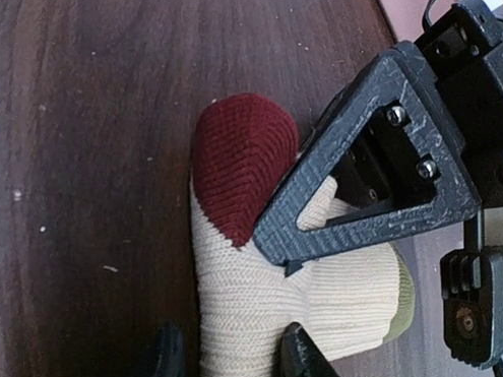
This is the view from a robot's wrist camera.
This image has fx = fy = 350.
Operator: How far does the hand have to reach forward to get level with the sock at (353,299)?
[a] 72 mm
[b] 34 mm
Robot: [b]
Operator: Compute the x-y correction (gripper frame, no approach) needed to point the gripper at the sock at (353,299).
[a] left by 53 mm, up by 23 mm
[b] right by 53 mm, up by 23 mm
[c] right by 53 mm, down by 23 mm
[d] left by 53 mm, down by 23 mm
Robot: [c]
